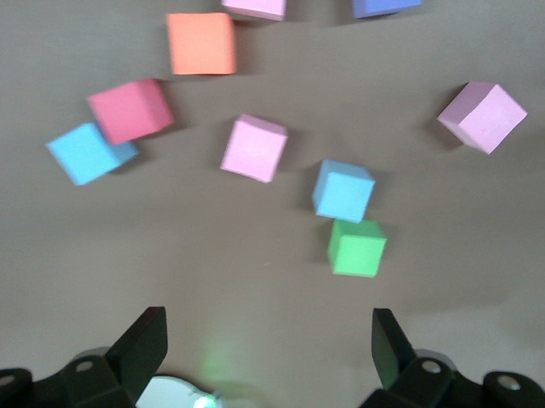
Is the gripper lined up with the green block at (358, 249) to within 4 cm? (yes/no)

No

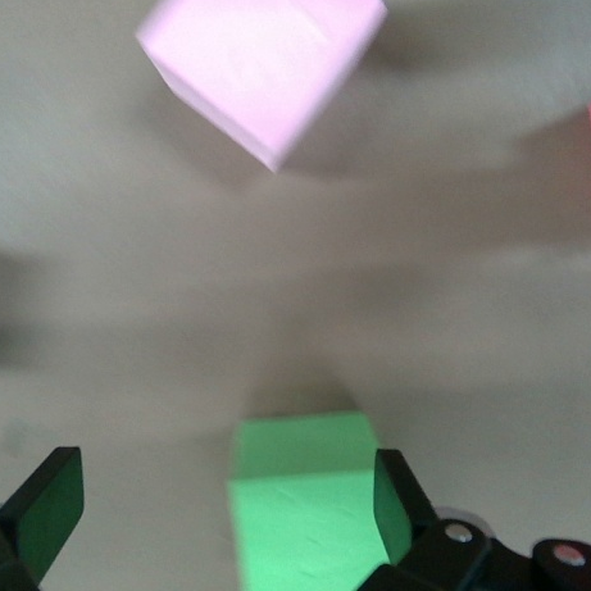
Is the gripper lined up with the small matte green cube at (307, 501) to within 1 cm? (yes/no)

No

